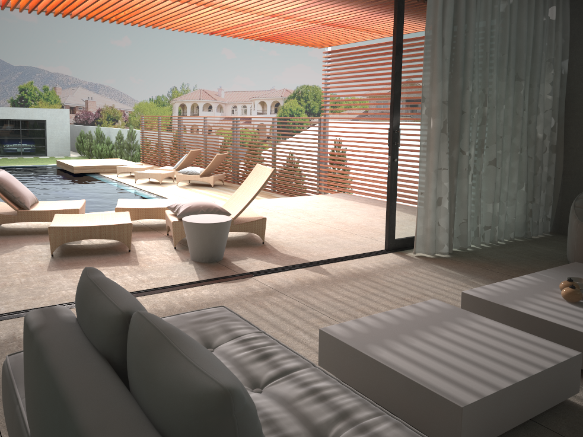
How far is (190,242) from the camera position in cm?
499

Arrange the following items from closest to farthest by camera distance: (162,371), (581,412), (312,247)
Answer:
(162,371)
(581,412)
(312,247)

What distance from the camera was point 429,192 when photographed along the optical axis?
205 inches

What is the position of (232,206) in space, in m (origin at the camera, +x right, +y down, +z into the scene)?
(-0.68, -0.15, 6.03)

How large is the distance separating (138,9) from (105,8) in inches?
17.6

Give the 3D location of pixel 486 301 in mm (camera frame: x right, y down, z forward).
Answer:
(1205, 511, 3301)

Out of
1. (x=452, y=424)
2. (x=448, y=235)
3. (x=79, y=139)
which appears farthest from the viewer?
(x=79, y=139)

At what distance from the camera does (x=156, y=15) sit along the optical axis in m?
7.34

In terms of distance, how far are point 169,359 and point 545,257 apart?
5166mm

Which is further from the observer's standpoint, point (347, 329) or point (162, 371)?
point (347, 329)

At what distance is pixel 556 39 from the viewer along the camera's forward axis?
6097 millimetres

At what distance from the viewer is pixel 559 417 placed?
2.49 metres

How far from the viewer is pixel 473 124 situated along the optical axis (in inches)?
212

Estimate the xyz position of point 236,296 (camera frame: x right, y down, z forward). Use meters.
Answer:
(-0.41, 0.58, 4.03)

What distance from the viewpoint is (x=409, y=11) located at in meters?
5.18

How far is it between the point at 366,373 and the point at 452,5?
3.91 meters

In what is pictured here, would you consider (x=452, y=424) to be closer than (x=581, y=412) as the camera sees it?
Yes

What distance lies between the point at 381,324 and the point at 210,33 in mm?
7102

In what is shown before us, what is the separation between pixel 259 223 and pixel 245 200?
308 millimetres

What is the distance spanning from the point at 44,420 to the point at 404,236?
15.4 feet

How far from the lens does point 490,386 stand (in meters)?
2.24

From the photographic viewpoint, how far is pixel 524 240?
615 centimetres

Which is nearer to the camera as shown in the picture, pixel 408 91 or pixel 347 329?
pixel 347 329
